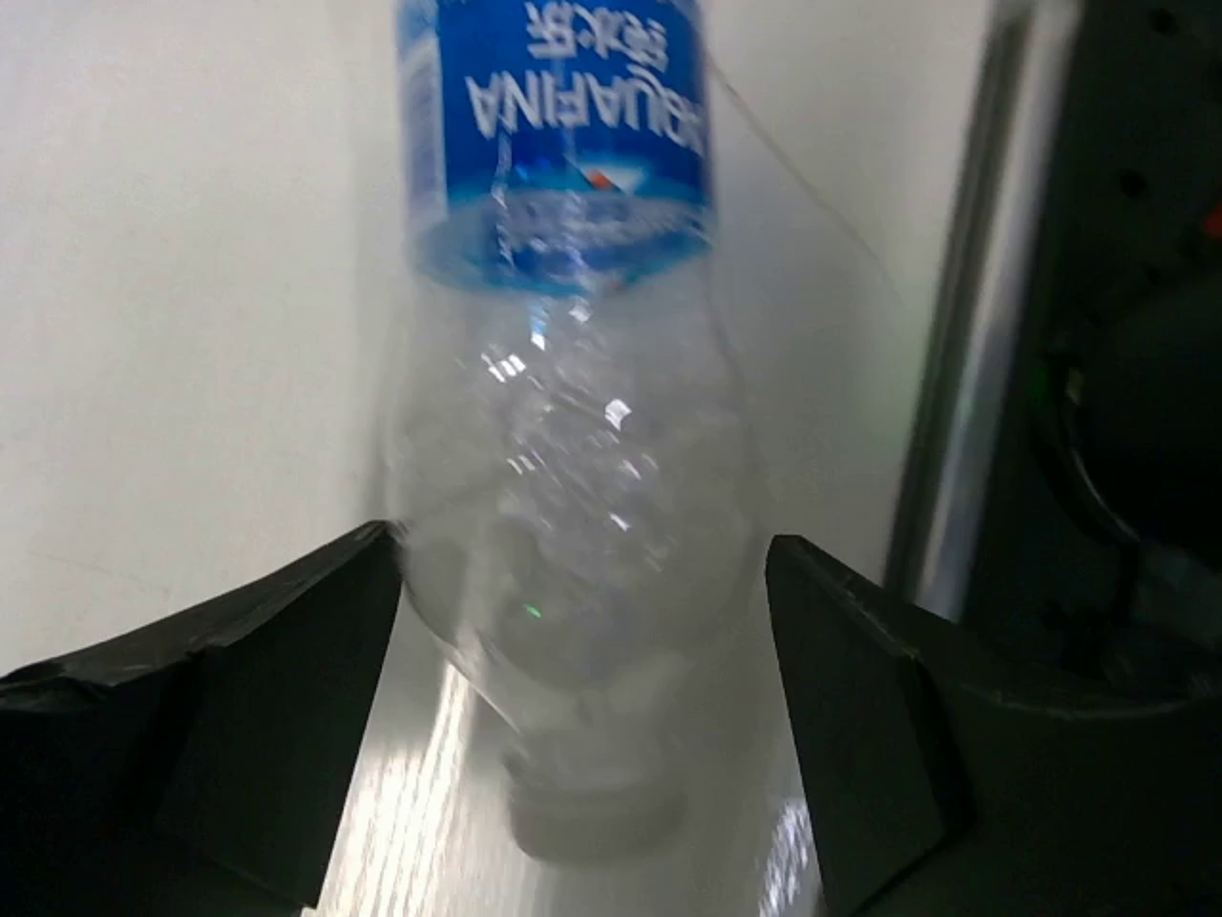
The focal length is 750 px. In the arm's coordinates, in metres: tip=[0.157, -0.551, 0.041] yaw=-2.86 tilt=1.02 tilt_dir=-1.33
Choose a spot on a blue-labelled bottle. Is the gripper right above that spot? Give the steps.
Blue-labelled bottle: pixel (564, 440)
Spot straight below the gripper: (580, 549)
Offset right in the image: about -0.004 m
Offset up in the image: about 0.022 m
Image right, in the arm's axes = (cos(yaw), sin(yaw)) = (cos(-2.86), sin(-2.86)) = (-0.961, -0.278)
Image up, in the arm's axes = (-sin(yaw), cos(yaw)) = (0.278, -0.961)
Move = offset right * image right + offset up * image up = -0.004 * (-0.961, -0.278) + 0.022 * (0.278, -0.961) = (0.010, -0.020) m
Goal = tip + move = (0.157, -0.551) + (0.010, -0.020) = (0.167, -0.571) m
Length of the move = sqrt(0.010^2 + (-0.020)^2) = 0.022 m
Lined up (within 0.02 m)? 0.022 >= 0.02, so no
